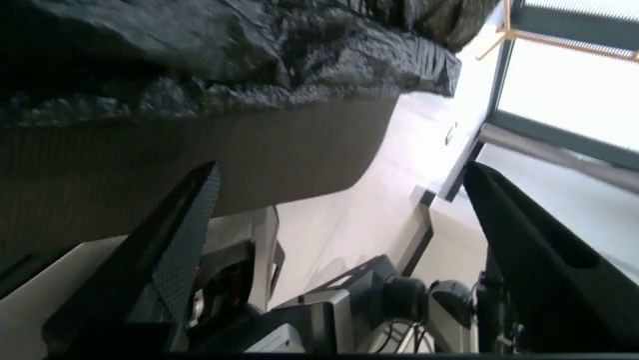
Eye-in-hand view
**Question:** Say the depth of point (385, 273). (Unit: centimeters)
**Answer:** 66.1 centimeters

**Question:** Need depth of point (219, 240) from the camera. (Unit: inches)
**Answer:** 20.5 inches

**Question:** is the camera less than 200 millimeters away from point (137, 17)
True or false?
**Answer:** true

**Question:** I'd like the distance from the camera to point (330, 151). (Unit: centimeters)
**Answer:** 22.1 centimeters

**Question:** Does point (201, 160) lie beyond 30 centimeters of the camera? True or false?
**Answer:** false

